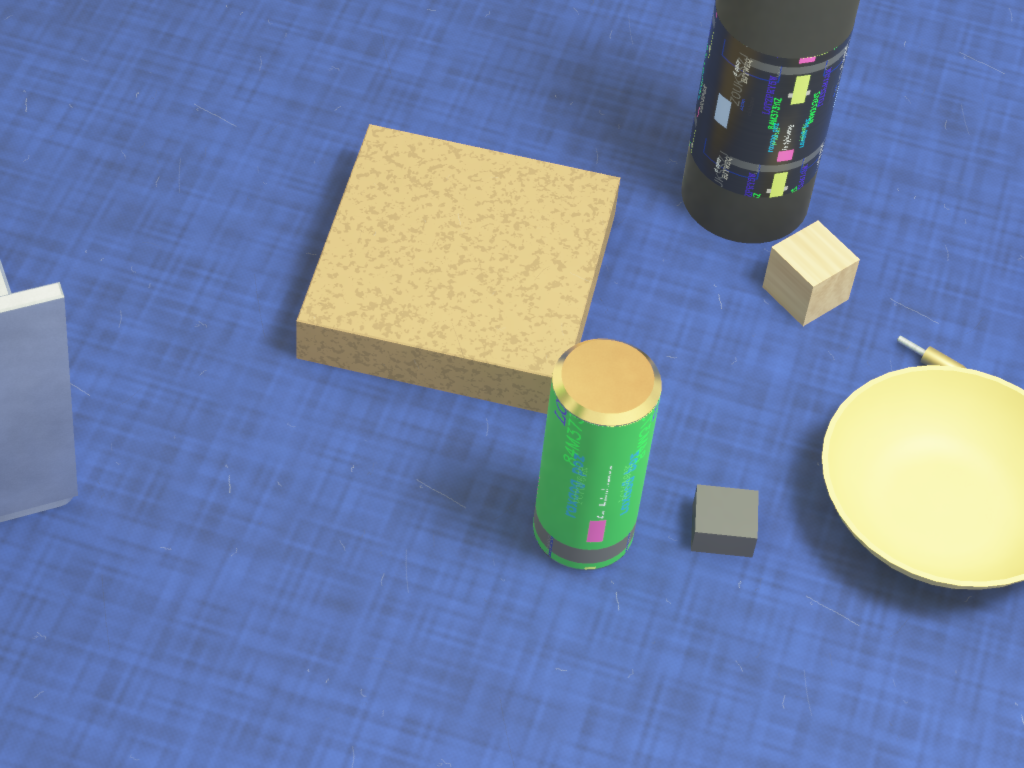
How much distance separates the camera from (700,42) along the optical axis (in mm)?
1475

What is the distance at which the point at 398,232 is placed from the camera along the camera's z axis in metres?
1.318

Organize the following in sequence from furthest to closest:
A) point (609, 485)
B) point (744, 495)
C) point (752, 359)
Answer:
1. point (752, 359)
2. point (744, 495)
3. point (609, 485)

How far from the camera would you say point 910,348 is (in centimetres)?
132.9

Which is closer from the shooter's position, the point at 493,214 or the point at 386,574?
the point at 386,574

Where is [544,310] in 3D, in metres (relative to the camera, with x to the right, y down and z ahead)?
(0.018, -0.040, 1.291)

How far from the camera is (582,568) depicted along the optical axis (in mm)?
1225

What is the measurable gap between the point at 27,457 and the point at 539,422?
0.281 metres

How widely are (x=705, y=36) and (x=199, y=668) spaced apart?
54.3cm

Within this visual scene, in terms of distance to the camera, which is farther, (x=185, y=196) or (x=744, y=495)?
(x=185, y=196)

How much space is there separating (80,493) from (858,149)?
0.514 m

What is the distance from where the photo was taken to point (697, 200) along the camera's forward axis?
1.372 metres

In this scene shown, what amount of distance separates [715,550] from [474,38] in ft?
1.303

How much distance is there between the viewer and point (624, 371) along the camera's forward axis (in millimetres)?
1142

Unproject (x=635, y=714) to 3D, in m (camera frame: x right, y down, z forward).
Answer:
(0.062, 0.165, 1.180)

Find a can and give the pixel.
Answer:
(595, 452)

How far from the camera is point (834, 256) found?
132.8cm

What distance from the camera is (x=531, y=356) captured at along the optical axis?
1.271m
